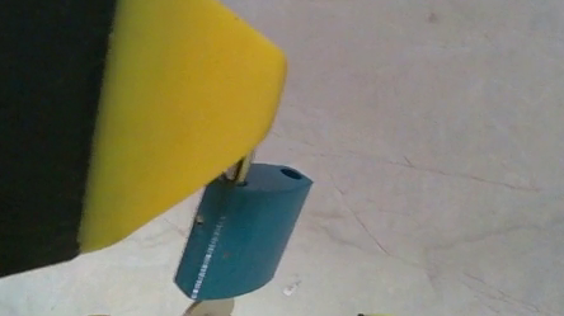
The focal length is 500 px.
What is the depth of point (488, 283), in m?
0.220
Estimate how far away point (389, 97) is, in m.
0.297
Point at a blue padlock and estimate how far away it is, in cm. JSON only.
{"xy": [247, 220], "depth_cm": 9.2}
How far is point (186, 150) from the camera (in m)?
0.063
